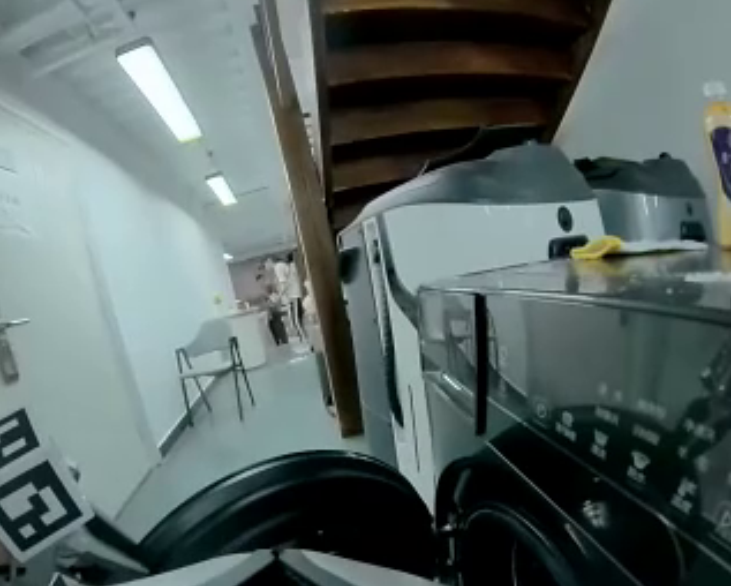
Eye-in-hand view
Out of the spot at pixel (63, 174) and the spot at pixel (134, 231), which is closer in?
The spot at pixel (63, 174).
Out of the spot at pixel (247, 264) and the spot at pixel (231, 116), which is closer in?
The spot at pixel (231, 116).
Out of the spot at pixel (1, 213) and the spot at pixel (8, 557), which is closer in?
The spot at pixel (8, 557).
